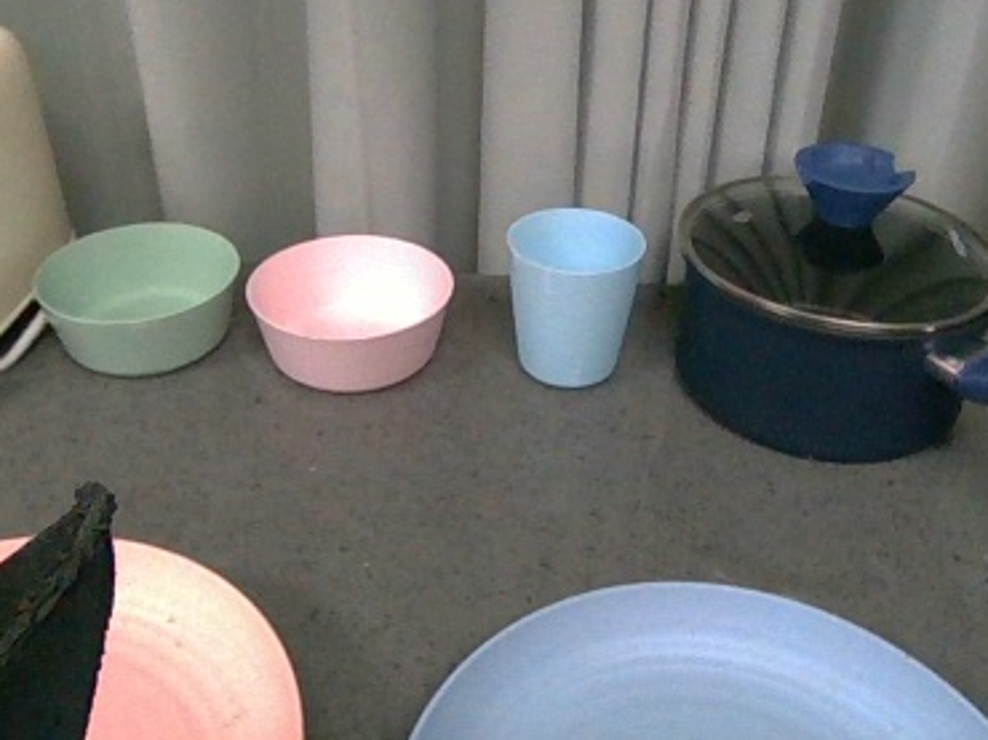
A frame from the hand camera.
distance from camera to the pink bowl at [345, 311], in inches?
25.4
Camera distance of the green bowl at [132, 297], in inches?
25.9
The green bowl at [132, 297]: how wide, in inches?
4.3
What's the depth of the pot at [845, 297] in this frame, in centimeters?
52.2
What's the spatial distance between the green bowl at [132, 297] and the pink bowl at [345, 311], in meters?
0.134
